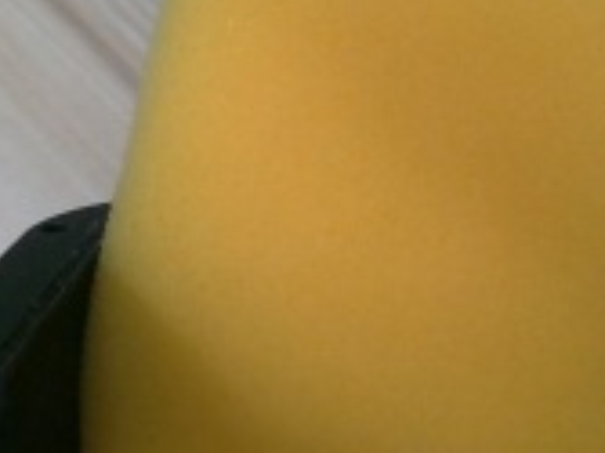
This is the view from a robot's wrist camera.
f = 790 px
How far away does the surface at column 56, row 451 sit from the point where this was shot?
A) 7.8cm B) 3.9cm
A
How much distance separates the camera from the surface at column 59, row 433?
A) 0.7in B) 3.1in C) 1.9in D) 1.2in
B
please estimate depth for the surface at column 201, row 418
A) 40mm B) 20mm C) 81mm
C
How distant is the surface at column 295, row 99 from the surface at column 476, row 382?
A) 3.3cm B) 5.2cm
A
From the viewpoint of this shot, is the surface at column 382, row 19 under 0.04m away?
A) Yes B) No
B
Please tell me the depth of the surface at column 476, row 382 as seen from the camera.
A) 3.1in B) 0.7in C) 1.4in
A
